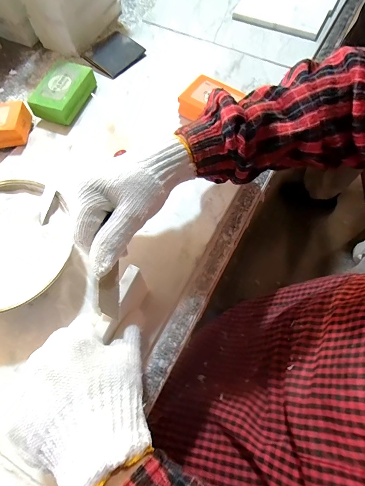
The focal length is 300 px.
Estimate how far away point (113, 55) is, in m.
0.484
